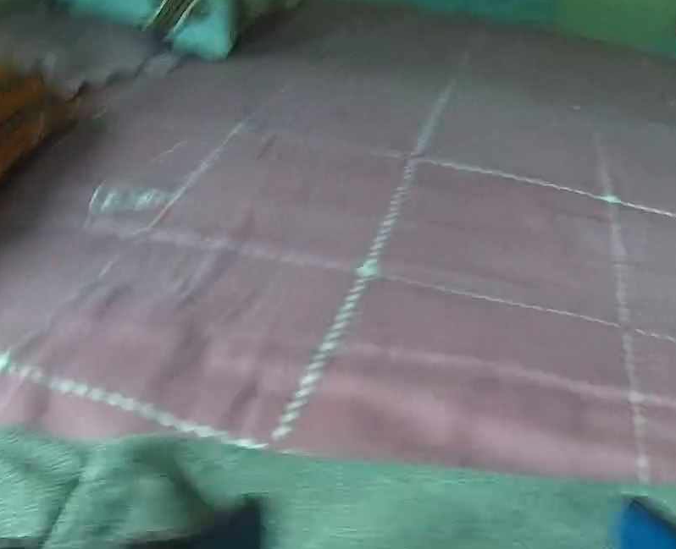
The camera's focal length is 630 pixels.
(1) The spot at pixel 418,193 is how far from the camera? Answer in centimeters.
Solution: 44.9 centimetres
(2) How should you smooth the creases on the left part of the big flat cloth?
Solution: Pinch the cloth gently near its edge and pull it slowly outward, so it flattens without snagging.
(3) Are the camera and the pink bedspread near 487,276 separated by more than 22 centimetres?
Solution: Yes
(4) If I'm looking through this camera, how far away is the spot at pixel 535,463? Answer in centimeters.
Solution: 24.3 centimetres
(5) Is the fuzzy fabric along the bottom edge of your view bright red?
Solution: No, it's a pale green.
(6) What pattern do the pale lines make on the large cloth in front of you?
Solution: They cross one another to form a grid of large squares or checks.
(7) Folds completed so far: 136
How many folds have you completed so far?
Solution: 136 folds
